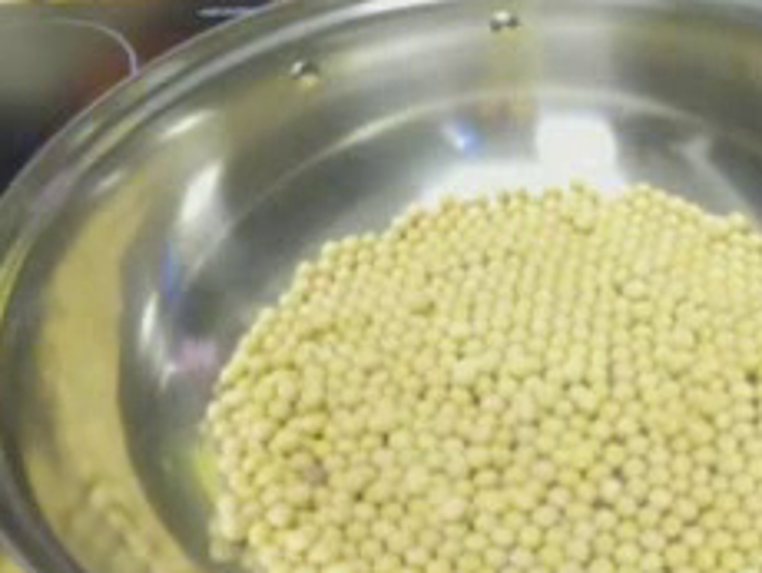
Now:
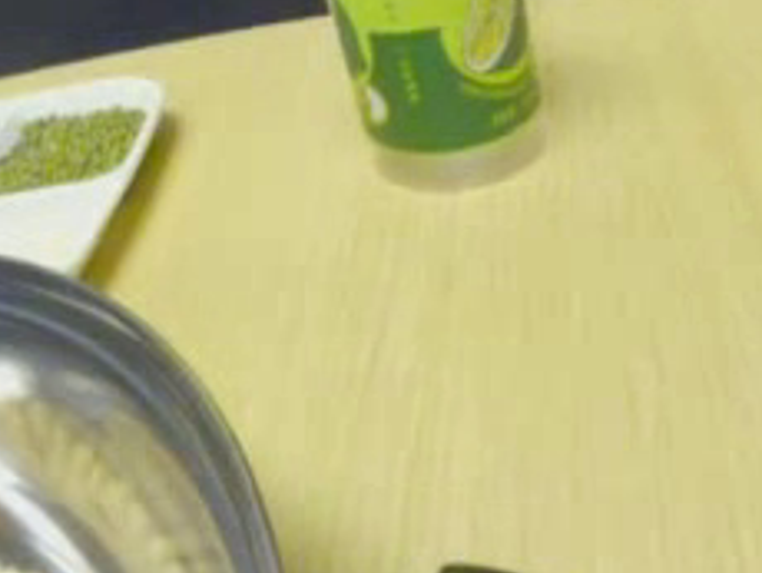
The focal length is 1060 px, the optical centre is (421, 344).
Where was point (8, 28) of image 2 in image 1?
out of view
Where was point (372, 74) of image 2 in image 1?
out of view
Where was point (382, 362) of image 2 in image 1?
out of view
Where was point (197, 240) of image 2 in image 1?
out of view
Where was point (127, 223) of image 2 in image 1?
out of view
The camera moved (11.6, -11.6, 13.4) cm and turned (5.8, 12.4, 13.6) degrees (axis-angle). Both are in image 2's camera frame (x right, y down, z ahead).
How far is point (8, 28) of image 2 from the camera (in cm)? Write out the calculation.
Match in image 1: out of view, so can't triangulate
Depth ≈ 61.3 cm
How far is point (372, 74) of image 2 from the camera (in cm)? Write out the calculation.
Match in image 1: out of view, so can't triangulate
Depth ≈ 32.8 cm
